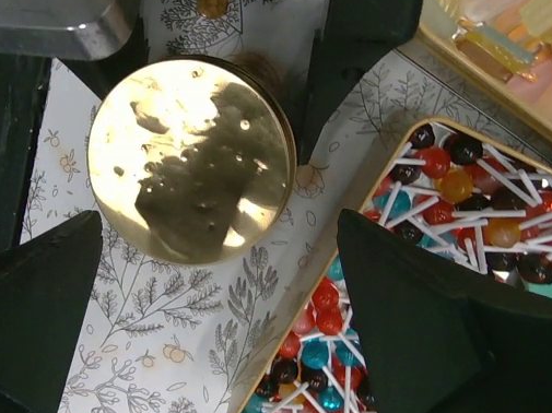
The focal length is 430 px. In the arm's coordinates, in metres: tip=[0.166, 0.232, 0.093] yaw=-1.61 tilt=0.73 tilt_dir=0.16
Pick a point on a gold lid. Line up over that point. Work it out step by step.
Gold lid: at (192, 152)
Spot straight below the gripper: (226, 210)
Offset right in the picture ≈ -0.013 m
Offset up in the picture ≈ 0.022 m
Picture right, in the arm's axes = (cos(yaw), sin(yaw)) = (cos(-1.61), sin(-1.61)) = (-0.039, -0.999)
Picture up, in the arm's axes = (-sin(yaw), cos(yaw)) = (0.999, -0.039)
Move = offset right × picture right + offset up × picture up = -0.013 × (-0.039, -0.999) + 0.022 × (0.999, -0.039) = (0.022, 0.012) m
New position = tip + move = (0.166, 0.232) + (0.022, 0.012) = (0.188, 0.244) m
Distance to move = √(0.022² + 0.012²) = 0.025 m
Lined up to begin with (within 0.02 m)? 0.025 ≥ 0.02, so no
